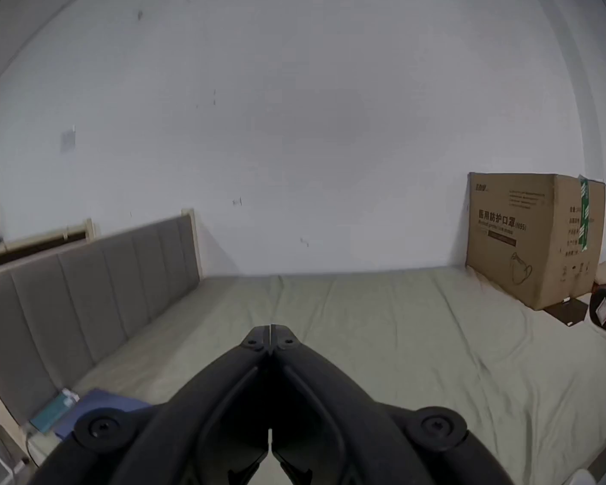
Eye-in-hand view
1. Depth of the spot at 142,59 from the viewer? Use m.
1.008 meters
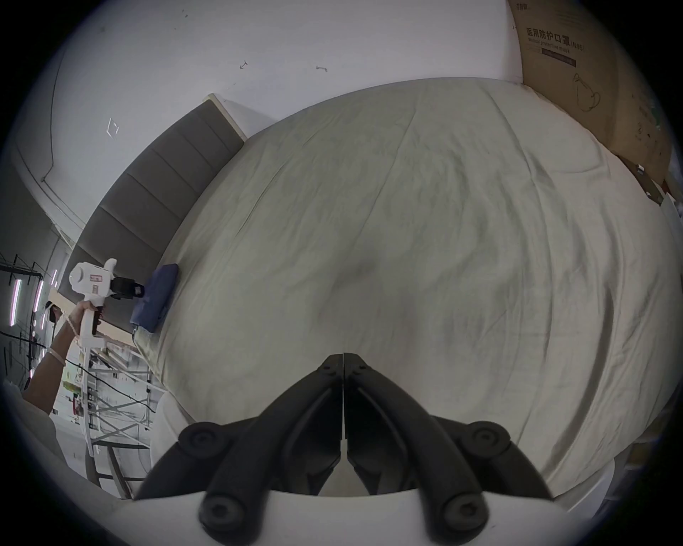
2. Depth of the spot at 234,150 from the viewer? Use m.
0.860 meters
